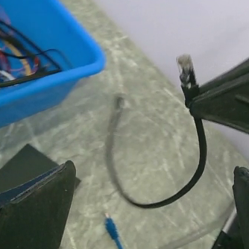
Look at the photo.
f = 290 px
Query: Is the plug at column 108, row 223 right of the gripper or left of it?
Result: left
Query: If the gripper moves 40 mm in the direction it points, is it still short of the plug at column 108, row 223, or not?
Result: Yes
